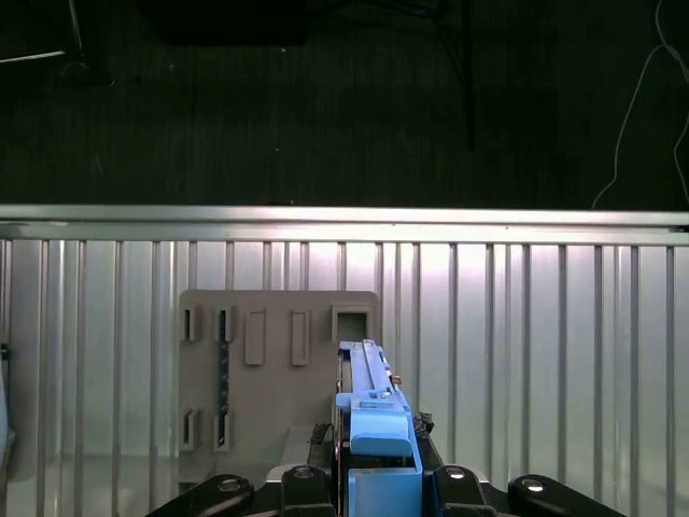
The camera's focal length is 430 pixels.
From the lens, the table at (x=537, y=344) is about 456 mm away.
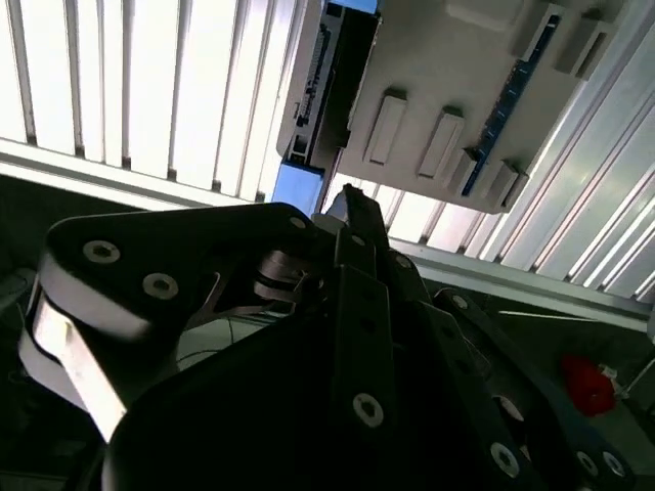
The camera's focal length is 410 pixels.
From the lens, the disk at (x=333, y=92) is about 167 mm away.
